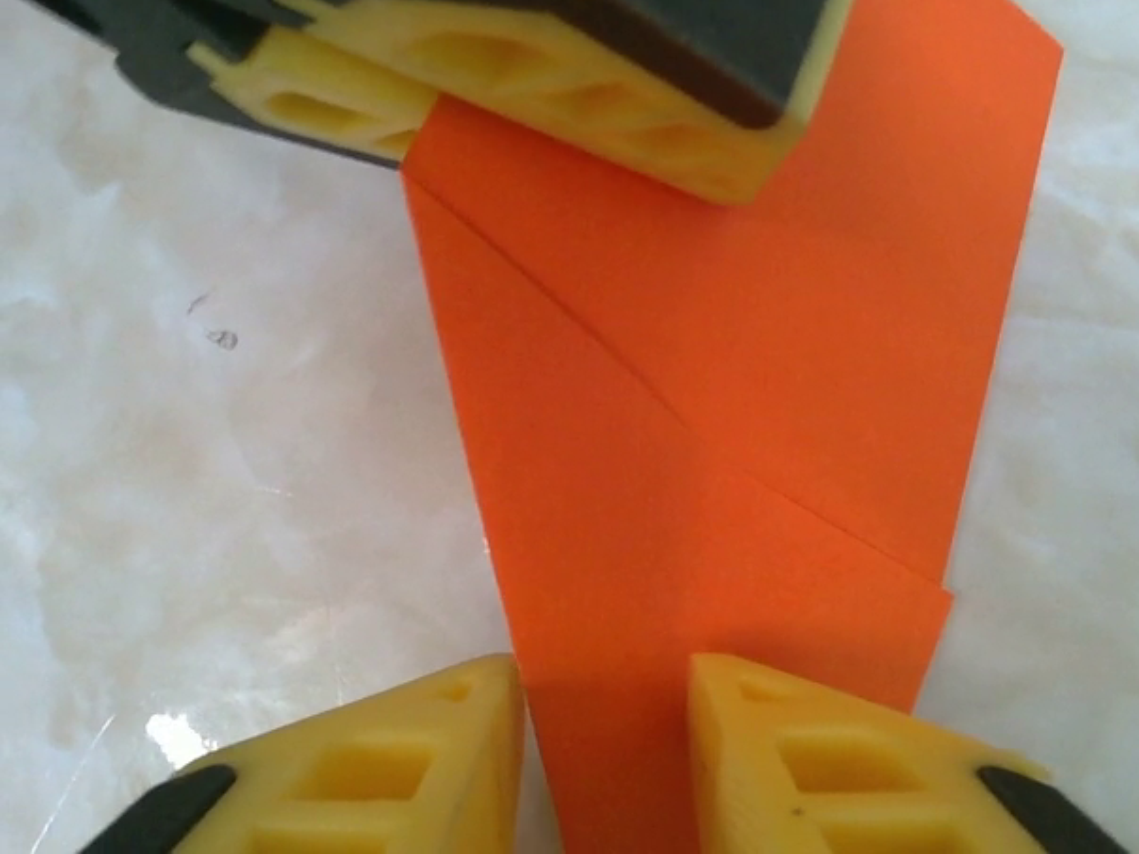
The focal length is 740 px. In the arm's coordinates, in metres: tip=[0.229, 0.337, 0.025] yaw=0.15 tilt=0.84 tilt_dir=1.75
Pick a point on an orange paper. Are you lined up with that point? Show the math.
Orange paper: pixel (719, 406)
Where the gripper would land if lowered vertically: (609, 689)
Error right in the image ≈ 0.016 m
Error up in the image ≈ 0.036 m
Image right, in the arm's axes = (cos(yaw), sin(yaw)) = (cos(0.15), sin(0.15)) = (0.989, 0.149)
Image up, in the arm's axes = (-sin(yaw), cos(yaw)) = (-0.149, 0.989)
Move = error right × image right + error up × image up = 0.016 × (0.989, 0.149) + 0.036 × (-0.149, 0.989) = (0.010, 0.038) m
New position = tip + move = (0.229, 0.337) + (0.010, 0.038) = (0.239, 0.375) m
Length of the move = √(0.010² + 0.038²) = 0.039 m
Lined up (within 0.02 m)? 0.039 ≥ 0.02, so no
